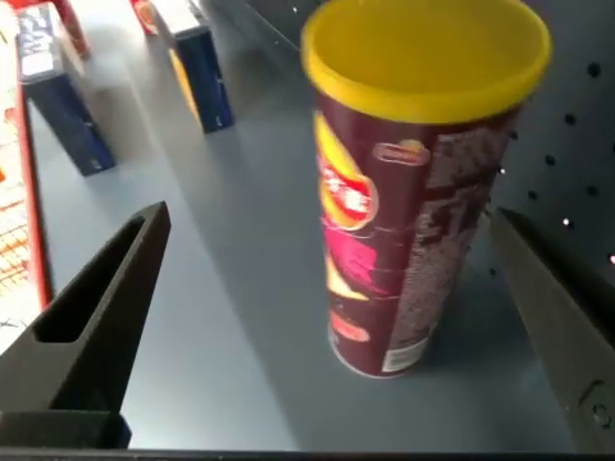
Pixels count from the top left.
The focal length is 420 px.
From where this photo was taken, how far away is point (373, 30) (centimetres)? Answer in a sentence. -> From the lens, point (373, 30) is about 14.8 cm away.
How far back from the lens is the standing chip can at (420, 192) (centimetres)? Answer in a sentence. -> From where the picture was taken, the standing chip can at (420, 192) is about 15.0 cm away.
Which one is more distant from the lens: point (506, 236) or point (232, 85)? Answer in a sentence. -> For point (506, 236) versus point (232, 85), the deeper object is point (232, 85).
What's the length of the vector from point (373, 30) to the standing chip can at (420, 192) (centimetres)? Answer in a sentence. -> Going straight from point (373, 30) to the standing chip can at (420, 192) covers 6.1 cm.
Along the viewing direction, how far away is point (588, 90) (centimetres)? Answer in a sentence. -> The range from the camera to point (588, 90) is 19.0 cm.
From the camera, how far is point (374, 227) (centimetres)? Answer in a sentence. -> The photo places point (374, 227) at a depth of 16.9 cm.
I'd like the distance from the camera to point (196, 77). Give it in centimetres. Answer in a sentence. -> The distance between the lens and point (196, 77) is 39.5 cm.
